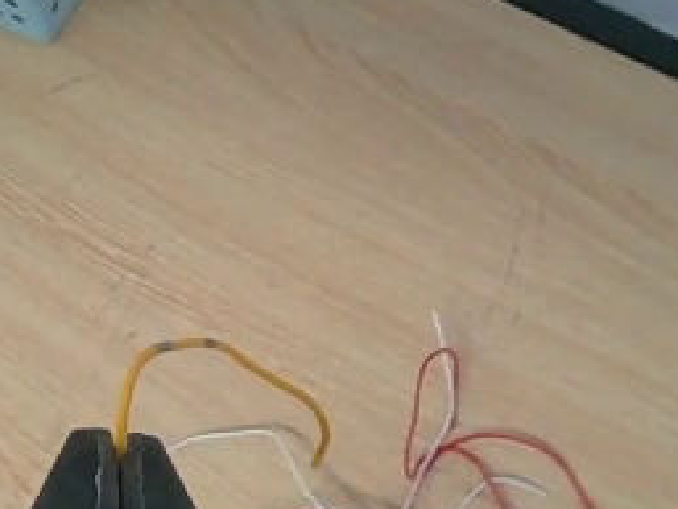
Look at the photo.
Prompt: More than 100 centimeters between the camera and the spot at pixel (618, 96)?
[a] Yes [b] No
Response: b

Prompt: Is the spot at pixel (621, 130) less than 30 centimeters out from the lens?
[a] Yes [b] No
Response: b

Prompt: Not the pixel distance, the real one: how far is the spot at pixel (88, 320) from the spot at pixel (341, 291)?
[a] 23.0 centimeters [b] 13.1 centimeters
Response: b

